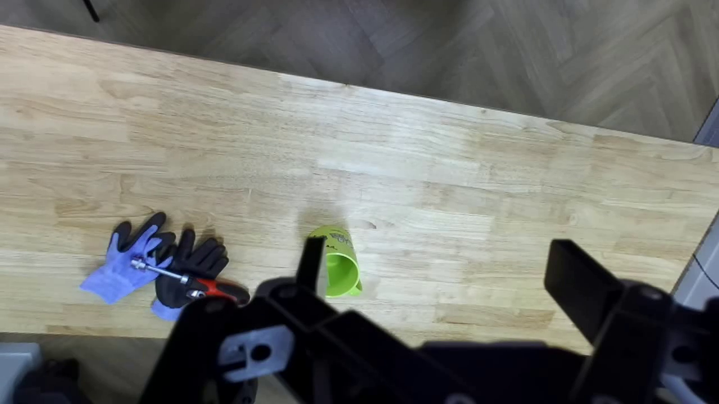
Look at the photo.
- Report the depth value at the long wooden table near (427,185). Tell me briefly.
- The long wooden table near (427,185) sits about 719 mm away.
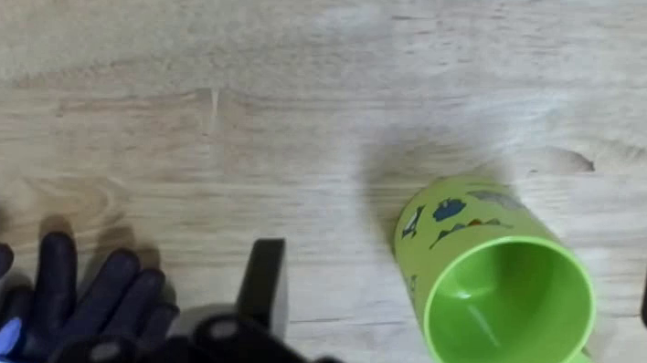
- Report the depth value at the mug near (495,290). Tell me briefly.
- The mug near (495,290) sits about 402 mm away.
